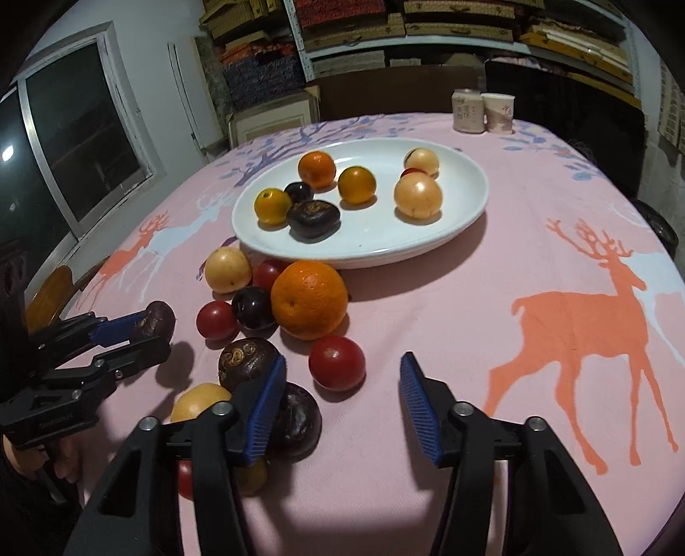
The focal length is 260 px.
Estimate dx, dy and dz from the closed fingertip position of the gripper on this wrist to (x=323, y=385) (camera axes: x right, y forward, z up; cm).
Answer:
(-1.2, 0.1, -1.2)

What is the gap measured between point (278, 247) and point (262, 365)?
0.12 metres

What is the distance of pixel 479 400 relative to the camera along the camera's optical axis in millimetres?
117

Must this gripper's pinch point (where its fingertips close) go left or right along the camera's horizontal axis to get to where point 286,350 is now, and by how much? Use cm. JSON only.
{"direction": "left", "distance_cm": 3.9}

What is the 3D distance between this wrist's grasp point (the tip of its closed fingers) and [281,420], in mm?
43

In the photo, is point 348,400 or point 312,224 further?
point 312,224

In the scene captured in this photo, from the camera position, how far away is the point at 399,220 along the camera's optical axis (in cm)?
22.5

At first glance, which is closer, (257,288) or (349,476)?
(349,476)

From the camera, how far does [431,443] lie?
0.224ft

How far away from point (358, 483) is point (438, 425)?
6.3 centimetres

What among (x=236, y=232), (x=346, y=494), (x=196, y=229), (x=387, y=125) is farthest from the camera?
(x=387, y=125)

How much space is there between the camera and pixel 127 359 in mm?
110

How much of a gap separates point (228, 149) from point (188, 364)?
1.78 metres

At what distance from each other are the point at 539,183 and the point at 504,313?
228mm

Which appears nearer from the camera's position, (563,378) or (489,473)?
(489,473)

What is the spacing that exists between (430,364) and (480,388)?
32mm

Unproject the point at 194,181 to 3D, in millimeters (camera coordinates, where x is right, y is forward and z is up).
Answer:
(-341, 492, 252)

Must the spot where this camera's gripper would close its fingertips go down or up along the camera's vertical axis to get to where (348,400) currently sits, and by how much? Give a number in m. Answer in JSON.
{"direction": "down", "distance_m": 0.022}

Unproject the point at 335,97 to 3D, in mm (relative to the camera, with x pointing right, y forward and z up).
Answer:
(-50, 1121, 1033)

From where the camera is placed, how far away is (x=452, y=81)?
88.3cm

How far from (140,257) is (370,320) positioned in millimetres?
359

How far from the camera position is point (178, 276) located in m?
0.25

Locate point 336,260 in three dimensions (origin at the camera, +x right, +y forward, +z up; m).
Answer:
(-0.005, 0.163, 0.019)

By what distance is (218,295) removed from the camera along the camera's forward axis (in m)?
0.22

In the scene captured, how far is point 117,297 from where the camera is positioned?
0.25 metres

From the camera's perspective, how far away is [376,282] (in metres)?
0.19

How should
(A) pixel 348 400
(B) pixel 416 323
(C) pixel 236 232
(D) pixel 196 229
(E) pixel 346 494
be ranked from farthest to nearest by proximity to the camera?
(D) pixel 196 229 → (C) pixel 236 232 → (B) pixel 416 323 → (A) pixel 348 400 → (E) pixel 346 494
